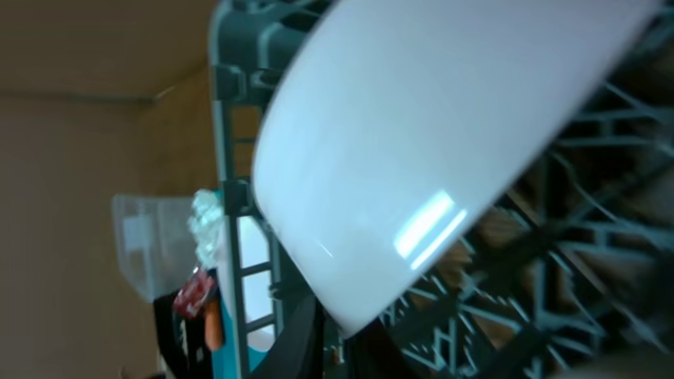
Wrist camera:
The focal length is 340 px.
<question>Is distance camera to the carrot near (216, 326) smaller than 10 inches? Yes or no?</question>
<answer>No</answer>
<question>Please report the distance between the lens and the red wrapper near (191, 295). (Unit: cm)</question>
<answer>I'd estimate 56.6 centimeters.</answer>
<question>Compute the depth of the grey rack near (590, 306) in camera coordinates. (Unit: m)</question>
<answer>0.168 meters from the camera.</answer>
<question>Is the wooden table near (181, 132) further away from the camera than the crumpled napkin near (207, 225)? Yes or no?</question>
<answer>Yes</answer>
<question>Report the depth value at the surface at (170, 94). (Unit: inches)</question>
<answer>Depth: 28.2 inches.</answer>
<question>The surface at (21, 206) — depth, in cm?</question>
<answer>Depth: 80.2 centimeters.</answer>
